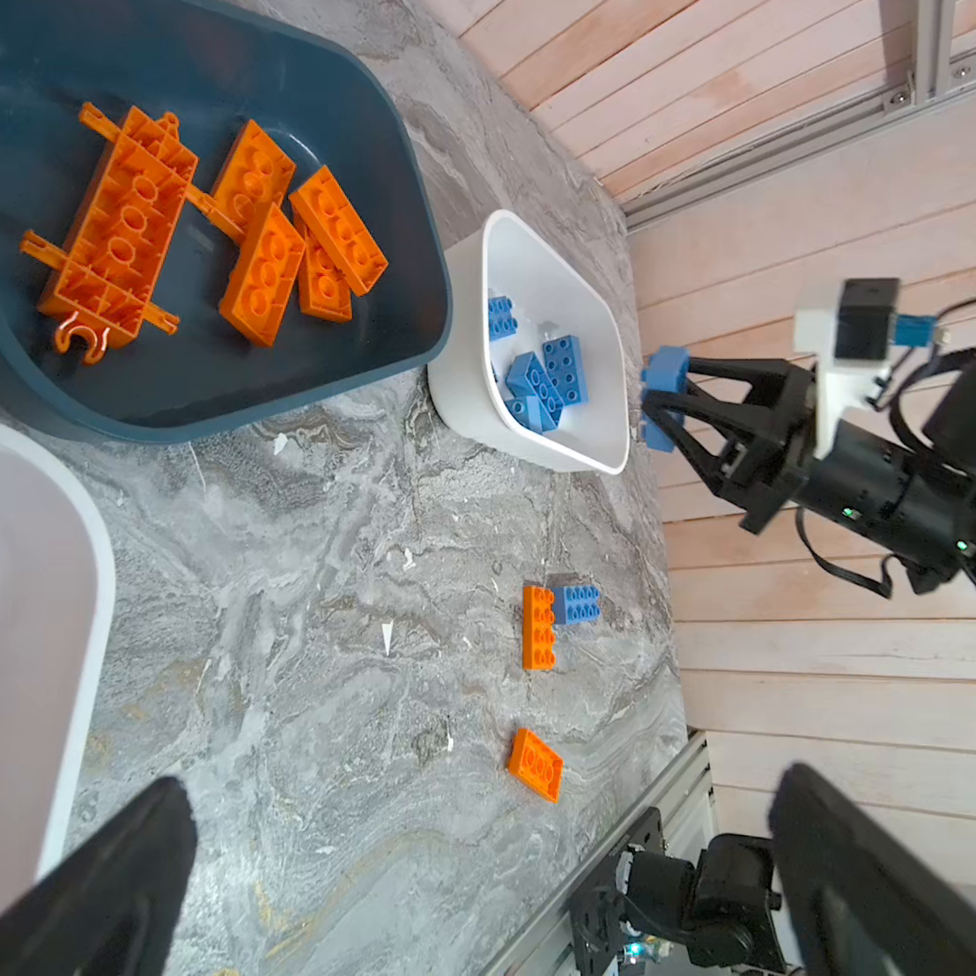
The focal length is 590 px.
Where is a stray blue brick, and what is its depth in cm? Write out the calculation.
Position in the image: (559, 350)
Opposite edges: (558, 339), (572, 405)
Apparent size = √((572 − 558)² + (405 − 339)²) = 67 px
True size ≈ 6.3 cm
Depth = focal length × true size ÷ apparent size = 590 × 6.3 ÷ 67 = 55.5 cm
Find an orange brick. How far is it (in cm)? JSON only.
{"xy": [330, 218], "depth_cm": 34.5}
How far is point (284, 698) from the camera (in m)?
0.311
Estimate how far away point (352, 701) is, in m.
0.347
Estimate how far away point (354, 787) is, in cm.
34.0
